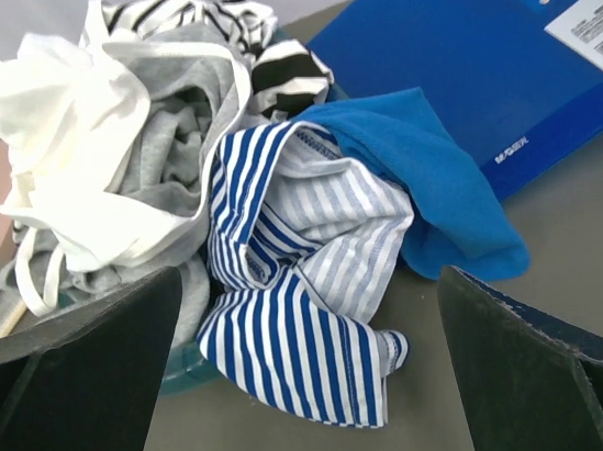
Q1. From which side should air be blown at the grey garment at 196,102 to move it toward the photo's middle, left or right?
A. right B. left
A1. B

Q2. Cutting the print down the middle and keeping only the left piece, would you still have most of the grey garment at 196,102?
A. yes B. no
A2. A

